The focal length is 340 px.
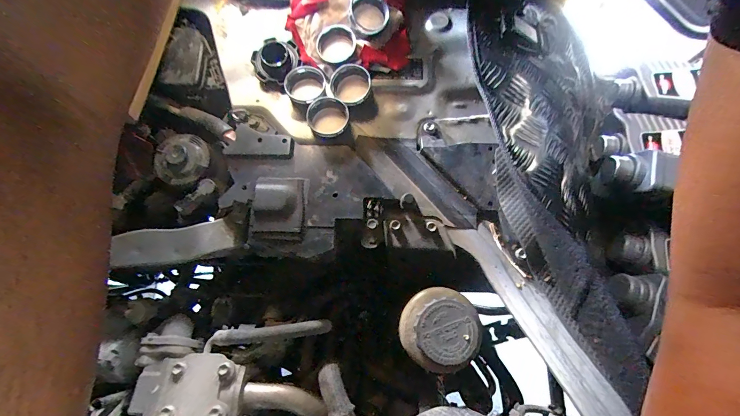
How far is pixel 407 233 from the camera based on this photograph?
0.382m

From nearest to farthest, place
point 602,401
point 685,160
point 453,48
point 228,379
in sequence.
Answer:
1. point 685,160
2. point 602,401
3. point 228,379
4. point 453,48

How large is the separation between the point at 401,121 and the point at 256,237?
0.741ft

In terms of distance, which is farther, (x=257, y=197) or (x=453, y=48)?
(x=453, y=48)

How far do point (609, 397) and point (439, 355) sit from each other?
151mm

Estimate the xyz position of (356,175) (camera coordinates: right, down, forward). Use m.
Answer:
(-0.016, -0.038, 0.392)

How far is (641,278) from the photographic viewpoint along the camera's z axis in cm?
46.0

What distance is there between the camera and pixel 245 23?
18.76 inches

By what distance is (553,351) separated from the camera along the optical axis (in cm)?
32.3

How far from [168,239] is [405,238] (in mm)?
268

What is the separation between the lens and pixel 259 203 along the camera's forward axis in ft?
1.266

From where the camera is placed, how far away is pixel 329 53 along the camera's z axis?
44.4cm

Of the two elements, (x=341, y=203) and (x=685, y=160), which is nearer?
(x=685, y=160)

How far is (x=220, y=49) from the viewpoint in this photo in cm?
46.3

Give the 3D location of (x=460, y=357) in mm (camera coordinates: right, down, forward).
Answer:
(91, 151, 338)

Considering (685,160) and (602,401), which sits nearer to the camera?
(685,160)

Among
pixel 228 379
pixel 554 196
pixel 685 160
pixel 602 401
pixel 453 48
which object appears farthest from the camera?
pixel 453 48

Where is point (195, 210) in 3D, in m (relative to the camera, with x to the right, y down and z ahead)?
(-0.213, 0.004, 0.410)

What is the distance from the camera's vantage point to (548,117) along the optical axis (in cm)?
42.1

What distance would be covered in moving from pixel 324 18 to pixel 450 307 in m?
0.400

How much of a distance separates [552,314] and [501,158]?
0.579 ft

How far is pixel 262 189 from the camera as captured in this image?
1.271ft

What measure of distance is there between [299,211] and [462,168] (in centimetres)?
19.5
